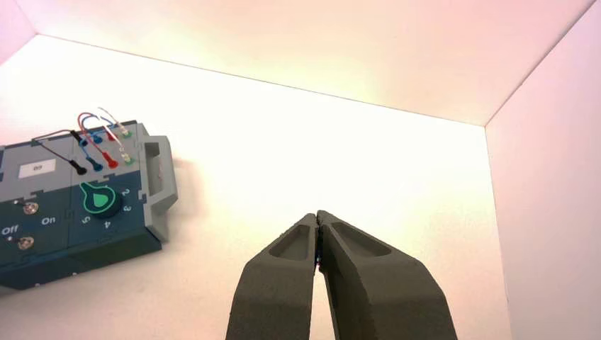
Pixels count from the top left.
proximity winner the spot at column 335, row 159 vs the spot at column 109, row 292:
The spot at column 109, row 292
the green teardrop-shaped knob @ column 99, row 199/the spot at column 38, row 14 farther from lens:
The spot at column 38, row 14
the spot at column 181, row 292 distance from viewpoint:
46.6 centimetres
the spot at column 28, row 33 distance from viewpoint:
75.1 centimetres
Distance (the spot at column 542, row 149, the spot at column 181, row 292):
62.1 centimetres
